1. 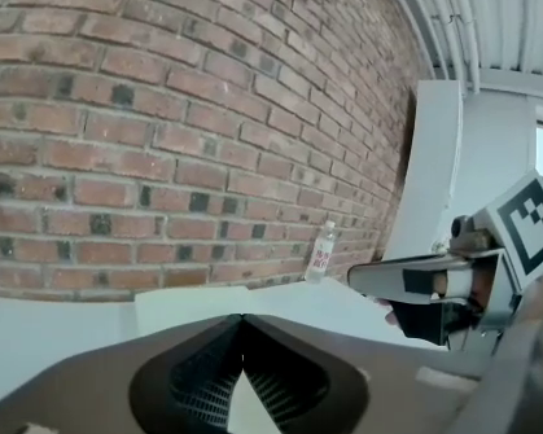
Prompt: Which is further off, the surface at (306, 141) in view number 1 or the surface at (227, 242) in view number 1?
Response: the surface at (306, 141) in view number 1

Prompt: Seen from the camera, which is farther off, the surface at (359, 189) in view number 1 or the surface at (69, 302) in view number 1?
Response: the surface at (359, 189) in view number 1

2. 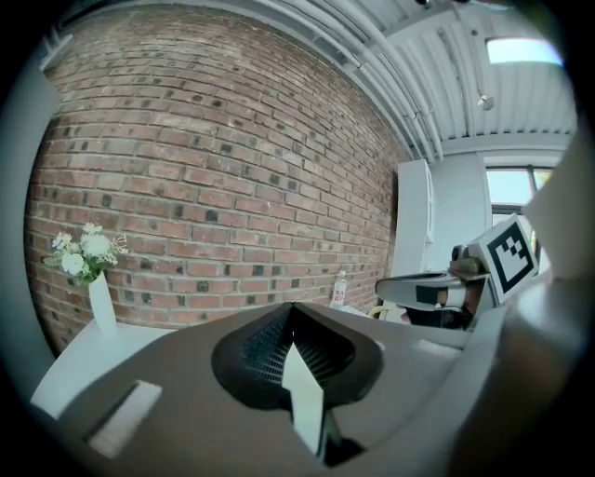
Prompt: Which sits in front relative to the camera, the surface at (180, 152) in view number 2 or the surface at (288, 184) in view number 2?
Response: the surface at (180, 152) in view number 2

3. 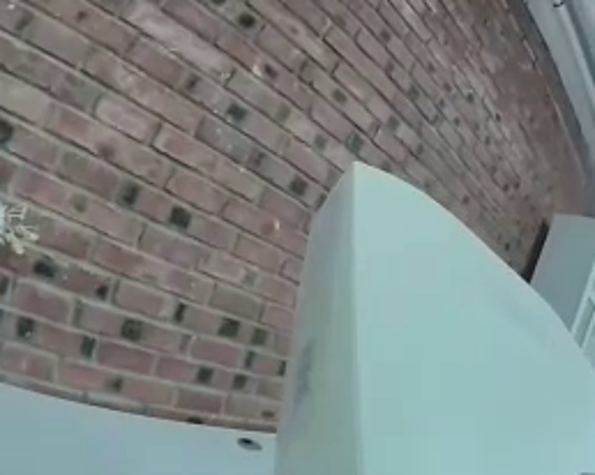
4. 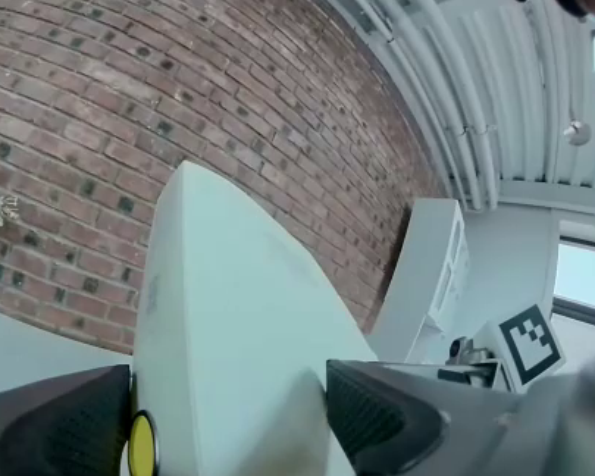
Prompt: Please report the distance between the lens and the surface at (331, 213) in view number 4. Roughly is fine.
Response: 960mm

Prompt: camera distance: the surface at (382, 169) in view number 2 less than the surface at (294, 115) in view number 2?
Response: no

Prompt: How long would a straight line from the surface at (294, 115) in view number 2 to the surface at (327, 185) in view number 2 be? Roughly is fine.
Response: 372mm

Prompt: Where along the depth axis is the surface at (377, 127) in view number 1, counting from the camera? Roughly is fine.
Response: 812mm

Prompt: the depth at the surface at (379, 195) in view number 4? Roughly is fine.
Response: 1212mm

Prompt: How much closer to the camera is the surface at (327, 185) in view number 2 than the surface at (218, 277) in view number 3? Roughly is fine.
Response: 115mm

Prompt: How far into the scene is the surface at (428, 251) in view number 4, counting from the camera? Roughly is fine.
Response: 1206mm

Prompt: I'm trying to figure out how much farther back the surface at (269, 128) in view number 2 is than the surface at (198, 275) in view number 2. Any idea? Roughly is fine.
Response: 81mm

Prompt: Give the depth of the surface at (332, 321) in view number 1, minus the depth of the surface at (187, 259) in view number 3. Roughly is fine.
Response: -237mm

